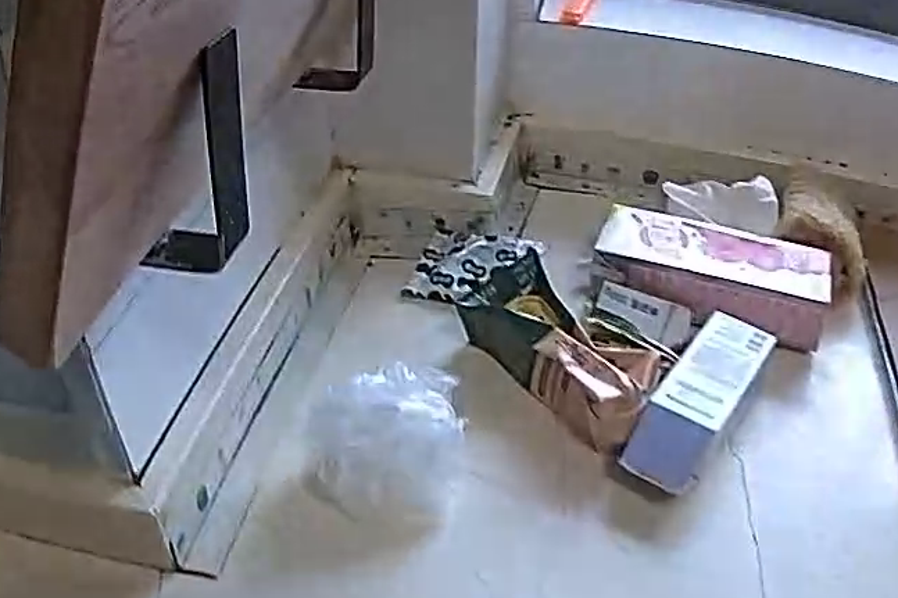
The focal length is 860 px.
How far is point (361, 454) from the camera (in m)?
0.340
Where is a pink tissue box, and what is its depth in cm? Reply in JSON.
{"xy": [775, 285], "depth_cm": 41.6}
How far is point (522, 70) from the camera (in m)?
0.523
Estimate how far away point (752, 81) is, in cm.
49.5
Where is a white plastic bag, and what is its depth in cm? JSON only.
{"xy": [382, 429], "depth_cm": 33.9}
